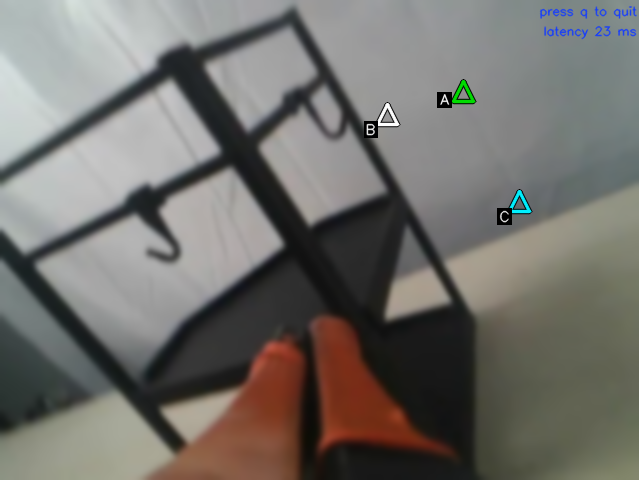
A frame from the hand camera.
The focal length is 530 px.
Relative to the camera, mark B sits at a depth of 71.3cm.
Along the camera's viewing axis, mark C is 73.3cm out.
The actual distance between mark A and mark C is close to 17.3cm.
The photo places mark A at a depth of 67.8cm.
